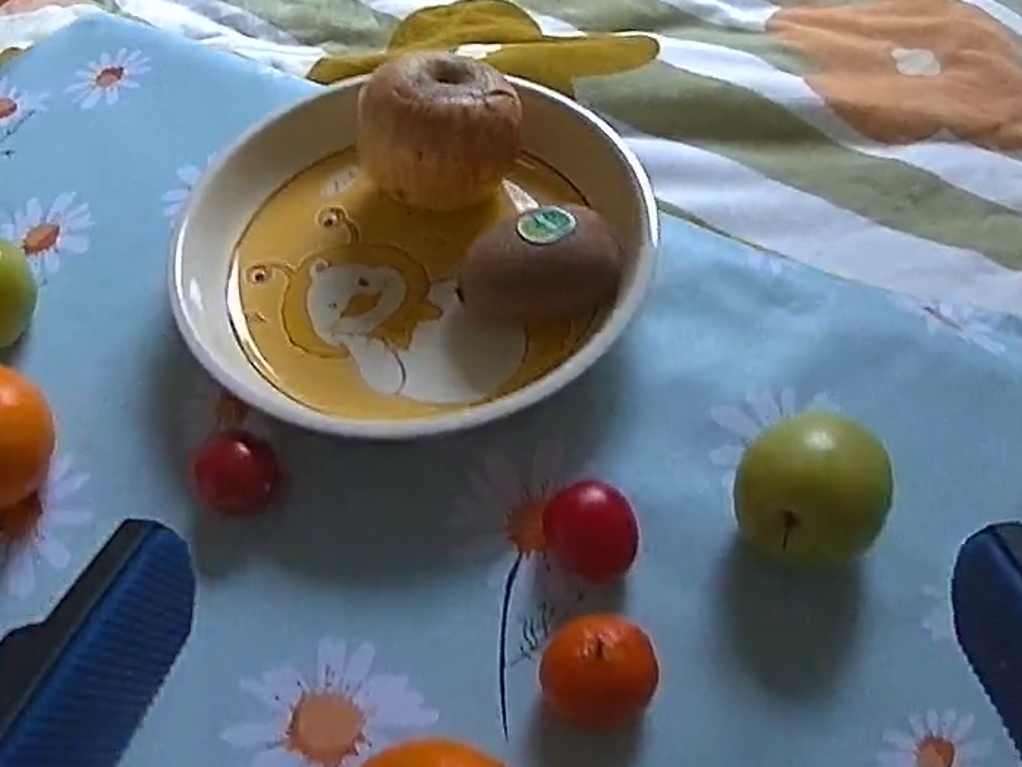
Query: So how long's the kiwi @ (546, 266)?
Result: 63 mm.
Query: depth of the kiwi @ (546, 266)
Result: 339 mm.
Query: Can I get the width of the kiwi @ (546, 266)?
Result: 43 mm.
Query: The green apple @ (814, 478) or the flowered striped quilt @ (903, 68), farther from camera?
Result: The flowered striped quilt.
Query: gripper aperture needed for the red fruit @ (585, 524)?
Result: 31 mm.
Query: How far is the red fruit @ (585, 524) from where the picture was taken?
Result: 290 mm.
